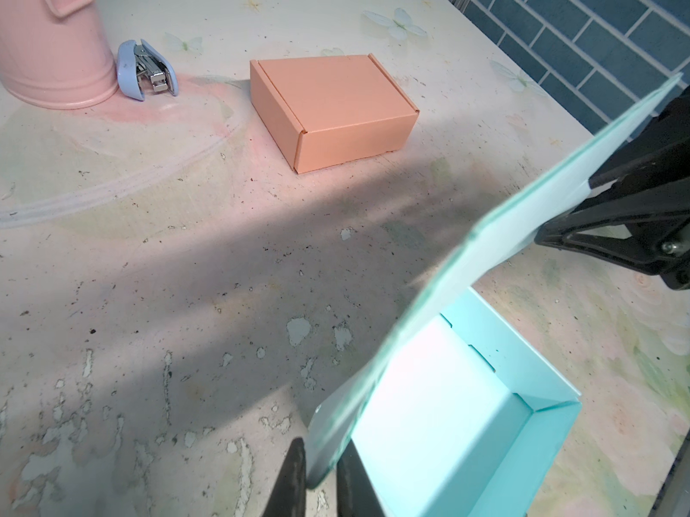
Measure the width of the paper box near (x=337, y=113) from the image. About 120 millimeters
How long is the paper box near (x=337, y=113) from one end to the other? About 171 millimeters
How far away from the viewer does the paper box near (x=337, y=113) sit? About 280 millimeters
